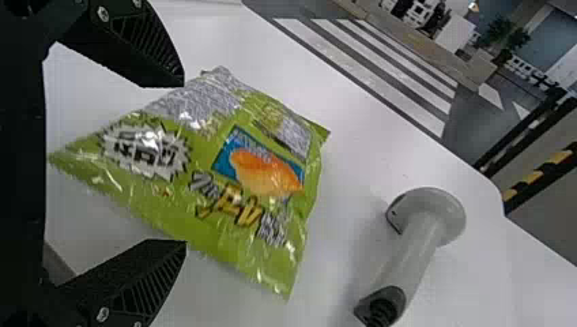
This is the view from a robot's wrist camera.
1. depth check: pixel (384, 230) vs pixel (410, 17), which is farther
pixel (410, 17)
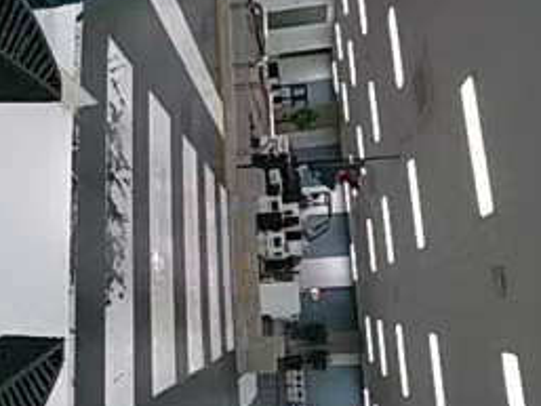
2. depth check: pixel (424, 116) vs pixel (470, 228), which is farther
pixel (424, 116)
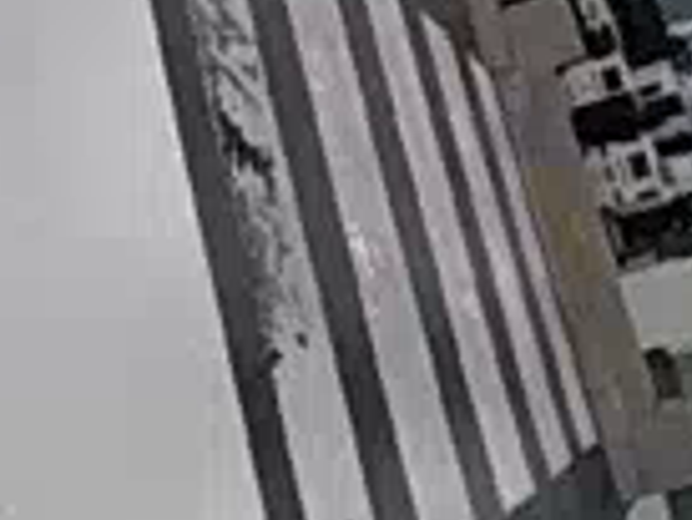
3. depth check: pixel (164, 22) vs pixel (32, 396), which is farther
pixel (164, 22)
